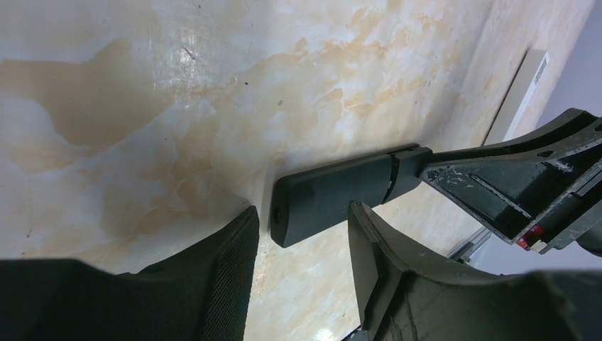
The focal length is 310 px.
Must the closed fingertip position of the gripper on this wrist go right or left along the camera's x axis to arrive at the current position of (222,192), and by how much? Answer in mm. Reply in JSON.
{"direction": "left", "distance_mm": 36}

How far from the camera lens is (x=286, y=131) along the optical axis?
14.6 centimetres

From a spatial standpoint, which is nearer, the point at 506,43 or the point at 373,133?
the point at 373,133

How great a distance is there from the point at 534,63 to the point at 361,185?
328 mm

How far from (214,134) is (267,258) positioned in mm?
85

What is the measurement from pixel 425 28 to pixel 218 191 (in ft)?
0.54

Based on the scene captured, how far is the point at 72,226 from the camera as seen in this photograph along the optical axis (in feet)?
0.32

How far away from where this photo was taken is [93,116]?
0.09 m

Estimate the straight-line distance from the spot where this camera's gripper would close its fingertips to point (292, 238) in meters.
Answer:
0.02

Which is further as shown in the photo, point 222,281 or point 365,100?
point 365,100

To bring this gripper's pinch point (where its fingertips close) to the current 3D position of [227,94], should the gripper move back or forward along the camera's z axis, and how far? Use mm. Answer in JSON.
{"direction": "back", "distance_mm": 33}

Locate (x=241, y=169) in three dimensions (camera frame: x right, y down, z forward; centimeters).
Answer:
(-2.9, 0.0, 13.6)

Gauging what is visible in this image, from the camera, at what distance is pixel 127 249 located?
11.3 cm

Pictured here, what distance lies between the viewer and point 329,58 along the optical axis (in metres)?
0.15

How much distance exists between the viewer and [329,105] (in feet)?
0.52

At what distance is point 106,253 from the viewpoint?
10.8 centimetres

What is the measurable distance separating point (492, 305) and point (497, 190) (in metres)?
0.21

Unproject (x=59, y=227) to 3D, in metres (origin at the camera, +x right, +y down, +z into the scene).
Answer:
(-0.077, 0.018, 0.094)

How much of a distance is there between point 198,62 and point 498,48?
0.31m

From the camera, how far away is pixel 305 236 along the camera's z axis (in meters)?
0.17

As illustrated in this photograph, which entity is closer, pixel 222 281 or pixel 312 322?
pixel 222 281

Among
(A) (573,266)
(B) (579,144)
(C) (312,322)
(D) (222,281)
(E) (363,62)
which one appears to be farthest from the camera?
(A) (573,266)

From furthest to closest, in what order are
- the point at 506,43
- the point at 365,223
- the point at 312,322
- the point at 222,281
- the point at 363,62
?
the point at 506,43
the point at 312,322
the point at 363,62
the point at 365,223
the point at 222,281

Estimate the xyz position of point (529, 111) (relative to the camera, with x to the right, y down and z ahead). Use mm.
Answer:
(388, -102, 528)

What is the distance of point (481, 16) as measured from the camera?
9.63 inches

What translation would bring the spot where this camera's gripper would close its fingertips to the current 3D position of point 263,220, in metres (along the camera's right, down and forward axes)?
(-0.022, 0.007, 0.010)
